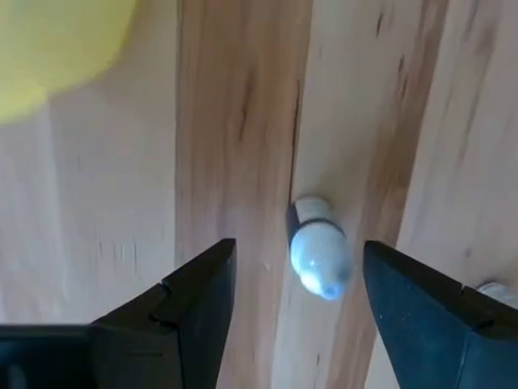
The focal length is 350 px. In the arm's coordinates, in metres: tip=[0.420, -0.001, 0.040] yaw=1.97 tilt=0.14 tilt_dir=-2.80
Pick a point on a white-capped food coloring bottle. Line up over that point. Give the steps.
White-capped food coloring bottle: pixel (316, 247)
Where the gripper would land: (306, 259)
Offset right in the image ≈ 0.001 m
Offset up in the image ≈ 0.008 m
Image right, in the arm's axes = (cos(yaw), sin(yaw)) = (cos(1.97), sin(1.97)) = (-0.389, 0.921)
Image up, in the arm's axes = (-sin(yaw), cos(yaw)) = (-0.921, -0.389)
Move = offset right × image right + offset up × image up = 0.001 × (-0.389, 0.921) + 0.008 × (-0.921, -0.389) = (-0.008, -0.002) m
New position = tip + move = (0.420, -0.001) + (-0.008, -0.002) = (0.412, -0.003) m
Distance to move = √((-0.008)² + (-0.002)²) = 0.008 m
Lined up to begin with (within 0.02 m)? 0.008 < 0.02, so yes
